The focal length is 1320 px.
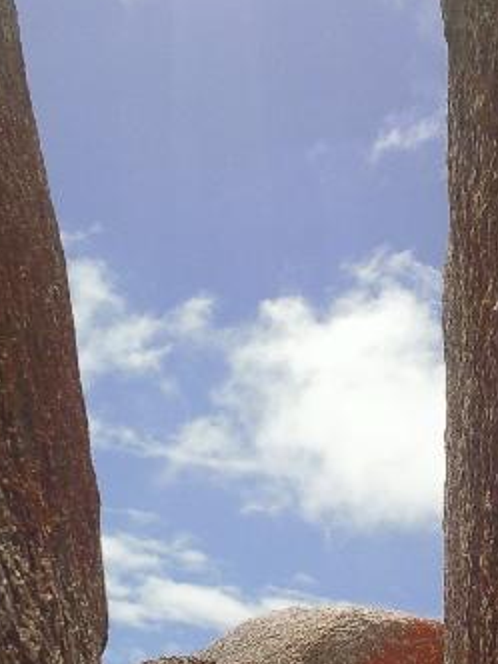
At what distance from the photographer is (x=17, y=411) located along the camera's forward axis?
8.03 feet

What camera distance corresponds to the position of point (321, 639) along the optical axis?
6.48 m

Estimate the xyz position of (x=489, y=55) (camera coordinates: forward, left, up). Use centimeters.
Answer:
(227, -40, 46)

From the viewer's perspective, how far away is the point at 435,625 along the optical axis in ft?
21.3

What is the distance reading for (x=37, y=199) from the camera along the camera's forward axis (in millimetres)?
2950

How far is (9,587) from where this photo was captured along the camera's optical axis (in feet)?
7.08

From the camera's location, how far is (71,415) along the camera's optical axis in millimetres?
2858

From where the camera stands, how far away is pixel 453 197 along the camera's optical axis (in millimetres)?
2826

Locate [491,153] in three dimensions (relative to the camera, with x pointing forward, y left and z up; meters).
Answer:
(2.26, -0.41, 0.30)

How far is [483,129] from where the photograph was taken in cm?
234

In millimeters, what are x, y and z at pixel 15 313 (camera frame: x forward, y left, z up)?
(2561, 447, 33)

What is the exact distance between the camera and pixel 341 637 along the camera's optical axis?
21.2 feet
